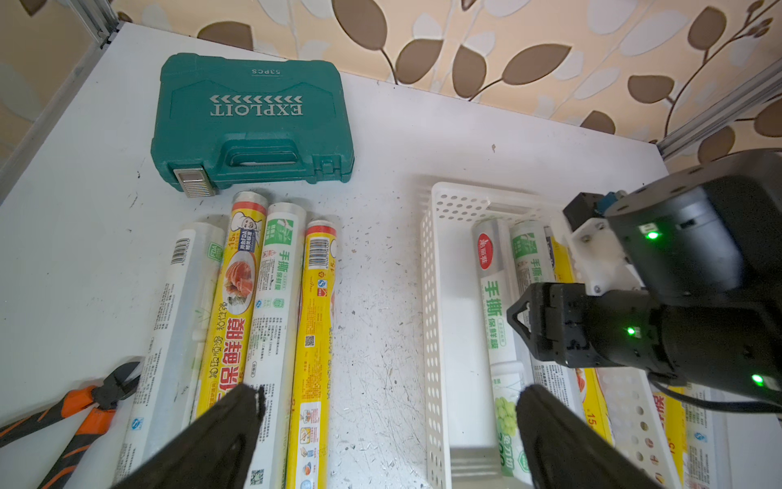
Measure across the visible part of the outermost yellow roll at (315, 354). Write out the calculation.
Actual size ≈ 3.6 cm
Endpoints: (296, 354), (330, 355)
Apparent size = √((330 − 296)² + (355 − 354)²) = 34 px
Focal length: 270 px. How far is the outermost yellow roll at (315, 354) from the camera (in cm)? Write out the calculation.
Depth = focal length × actual size / apparent size = 270 × 3.6 / 34 = 28.6 cm
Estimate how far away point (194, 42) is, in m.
0.472
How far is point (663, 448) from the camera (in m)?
0.281
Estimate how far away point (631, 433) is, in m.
0.303
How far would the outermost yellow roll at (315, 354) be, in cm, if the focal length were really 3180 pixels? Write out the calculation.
Depth = focal length × actual size / apparent size = 3180 × 3.6 / 34 = 336.7 cm
